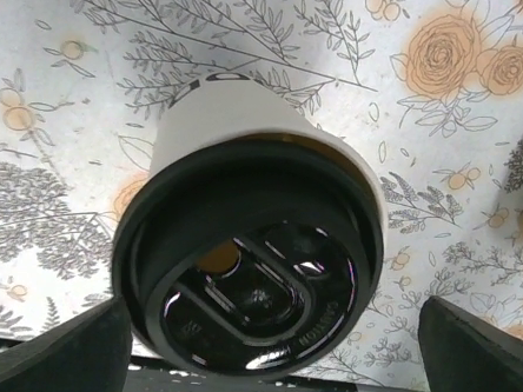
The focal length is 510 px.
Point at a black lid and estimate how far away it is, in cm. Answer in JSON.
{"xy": [256, 199], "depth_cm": 13.9}
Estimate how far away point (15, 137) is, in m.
0.24
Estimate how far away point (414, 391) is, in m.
0.42
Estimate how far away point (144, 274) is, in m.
0.15
